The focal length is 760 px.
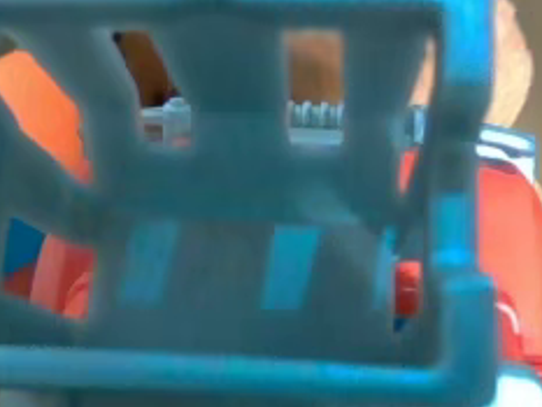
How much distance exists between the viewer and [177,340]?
0.227 feet

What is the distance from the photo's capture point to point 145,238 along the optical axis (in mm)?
73

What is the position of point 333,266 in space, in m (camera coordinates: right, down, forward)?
(0.006, 0.006, 0.071)

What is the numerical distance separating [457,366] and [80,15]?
3.9 cm

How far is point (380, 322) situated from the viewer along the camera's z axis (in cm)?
6.9

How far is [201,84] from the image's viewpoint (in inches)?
2.63

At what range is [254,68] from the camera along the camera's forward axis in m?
0.065

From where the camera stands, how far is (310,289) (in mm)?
70

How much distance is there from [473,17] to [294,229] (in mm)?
26

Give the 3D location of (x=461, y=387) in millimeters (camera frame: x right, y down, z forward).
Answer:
(13, 13, 52)

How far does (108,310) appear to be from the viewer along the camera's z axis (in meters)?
0.071

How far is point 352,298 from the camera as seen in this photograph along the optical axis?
0.069m

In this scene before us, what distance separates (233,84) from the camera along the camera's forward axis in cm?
6.7

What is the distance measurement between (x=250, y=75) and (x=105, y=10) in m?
0.013

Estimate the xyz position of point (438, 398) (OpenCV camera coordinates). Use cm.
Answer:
(1.2, 1.4, 5.2)
